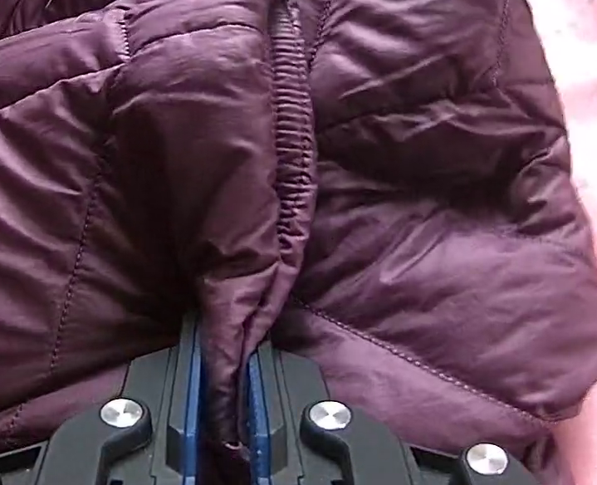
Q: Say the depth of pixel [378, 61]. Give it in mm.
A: 120 mm
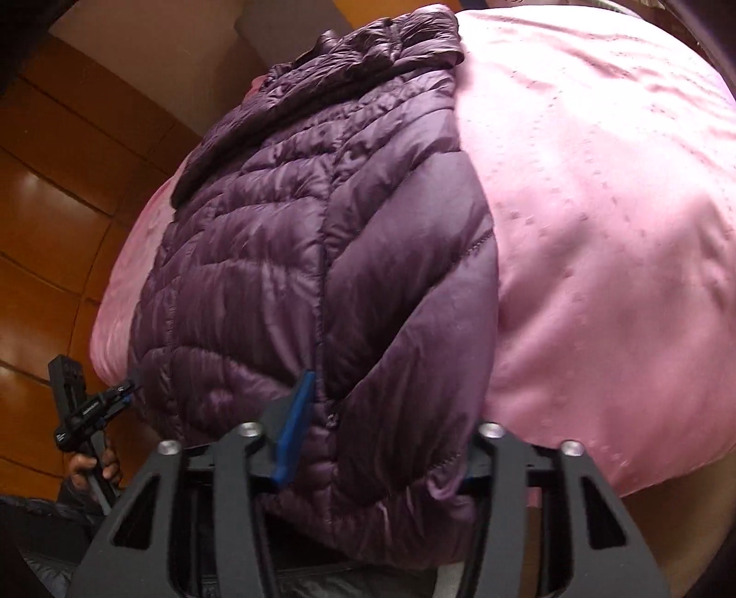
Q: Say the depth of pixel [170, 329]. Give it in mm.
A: 217 mm
